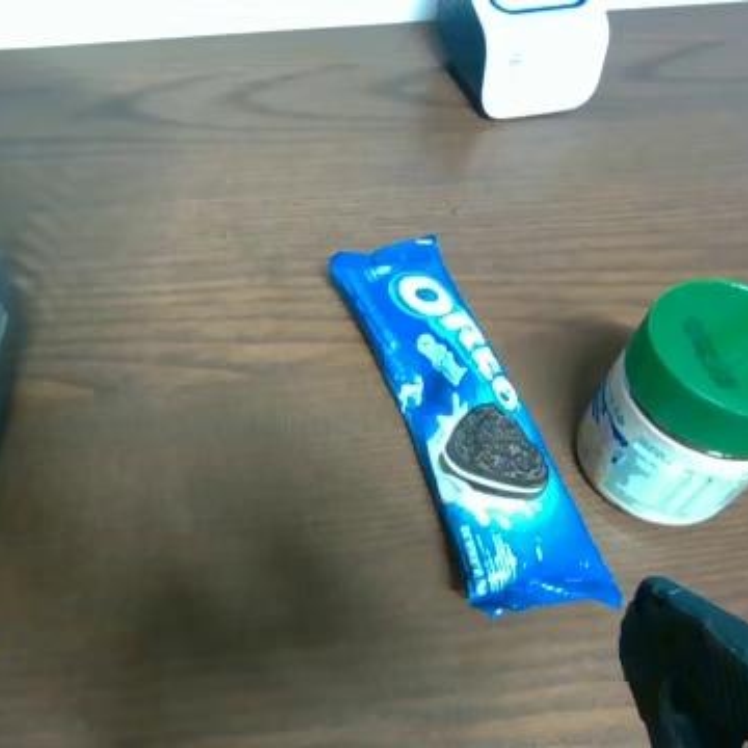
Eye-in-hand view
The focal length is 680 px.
- the cookie wrapper at (530, 559) offset from the jaw tips along pointing direction (m): 0.13
- the cookie wrapper at (530, 559) sideways correction (m; positive means right): 0.09
- tool tip to the jar lid at (734, 362) (m): 0.21
